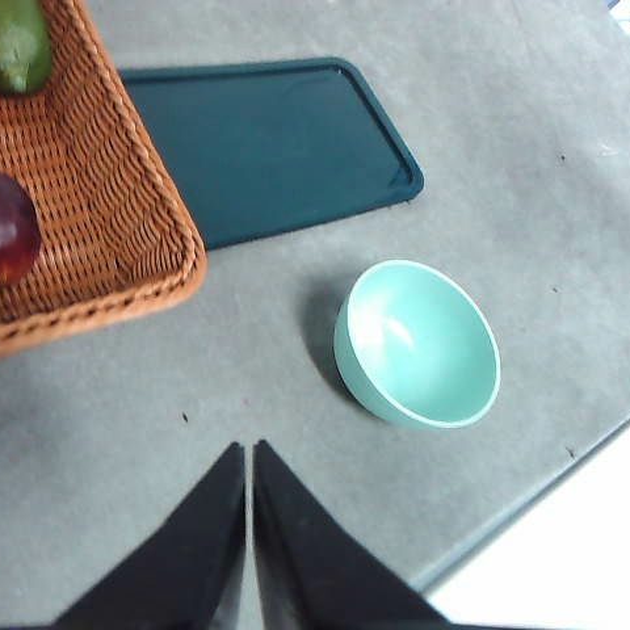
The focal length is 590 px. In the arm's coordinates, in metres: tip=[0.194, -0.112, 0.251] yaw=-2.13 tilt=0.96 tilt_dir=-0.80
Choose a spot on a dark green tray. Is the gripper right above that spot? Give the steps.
Dark green tray: at (267, 145)
Where the gripper would land: (106, 602)
Gap right in the image ≈ 0.087 m
Gap up in the image ≈ 0.349 m
Image right, in the arm's axes = (cos(yaw), sin(yaw)) = (cos(-2.13), sin(-2.13)) = (-0.531, -0.848)
Image up, in the arm's axes = (-sin(yaw), cos(yaw)) = (0.848, -0.531)
Move = gap right * image right + gap up * image up = 0.087 * (-0.531, -0.848) + 0.349 * (0.848, -0.531) = (0.250, -0.259) m
Goal = tip + move = (0.194, -0.112) + (0.250, -0.259) = (0.444, -0.371) m
Distance to move = sqrt(0.250^2 + (-0.259)^2) = 0.360 m
Lined up (within 0.02 m)? 0.360 >= 0.02, so no
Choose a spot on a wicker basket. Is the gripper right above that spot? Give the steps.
Wicker basket: at (114, 209)
Where the gripper would land: (106, 602)
Gap right in the image ≈ -0.029 m
Gap up in the image ≈ 0.225 m
Image right, in the arm's axes = (cos(yaw), sin(yaw)) = (cos(-2.13), sin(-2.13)) = (-0.531, -0.848)
Image up, in the arm's axes = (-sin(yaw), cos(yaw)) = (0.848, -0.531)
Move = gap right * image right + gap up * image up = -0.029 * (-0.531, -0.848) + 0.225 * (0.848, -0.531) = (0.206, -0.095) m
Goal = tip + move = (0.194, -0.112) + (0.206, -0.095) = (0.400, -0.207) m
Distance to move = sqrt(0.206^2 + (-0.095)^2) = 0.227 m
Lined up (within 0.02 m)? 0.227 >= 0.02, so no
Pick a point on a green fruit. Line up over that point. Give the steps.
Green fruit: at (11, 41)
Where the gripper would land: (106, 602)
Gap right in the image ≈ -0.107 m
Gap up in the image ≈ 0.305 m
Image right, in the arm's axes = (cos(yaw), sin(yaw)) = (cos(-2.13), sin(-2.13)) = (-0.531, -0.848)
Image up, in the arm's axes = (-sin(yaw), cos(yaw)) = (0.848, -0.531)
Move = gap right * image right + gap up * image up = -0.107 * (-0.531, -0.848) + 0.305 * (0.848, -0.531) = (0.315, -0.071) m
Goal = tip + move = (0.194, -0.112) + (0.315, -0.071) = (0.509, -0.183) m
Distance to move = sqrt(0.315^2 + (-0.071)^2) = 0.323 m
Lined up to begin with (within 0.02 m)? 0.323 >= 0.02, so no
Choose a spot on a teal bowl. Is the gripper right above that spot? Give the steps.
Teal bowl: at (419, 345)
Where the gripper would land: (106, 602)
Gap right in the image ≈ 0.214 m
Gap up in the image ≈ 0.184 m
Image right, in the arm's axes = (cos(yaw), sin(yaw)) = (cos(-2.13), sin(-2.13)) = (-0.531, -0.848)
Image up, in the arm's axes = (-sin(yaw), cos(yaw)) = (0.848, -0.531)
Move = gap right * image right + gap up * image up = 0.214 * (-0.531, -0.848) + 0.184 * (0.848, -0.531) = (0.042, -0.279) m
Goal = tip + move = (0.194, -0.112) + (0.042, -0.279) = (0.236, -0.391) m
Distance to move = sqrt(0.042^2 + (-0.279)^2) = 0.282 m
Lined up (within 0.02 m)? 0.282 >= 0.02, so no
